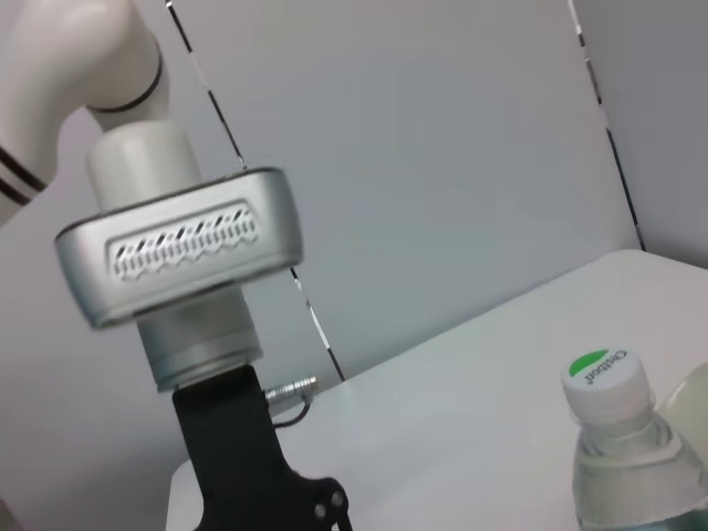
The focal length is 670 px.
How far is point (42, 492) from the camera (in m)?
0.77
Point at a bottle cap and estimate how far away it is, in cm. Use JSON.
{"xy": [605, 384], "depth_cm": 26.1}
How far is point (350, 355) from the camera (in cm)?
81.0
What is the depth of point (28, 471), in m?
0.76
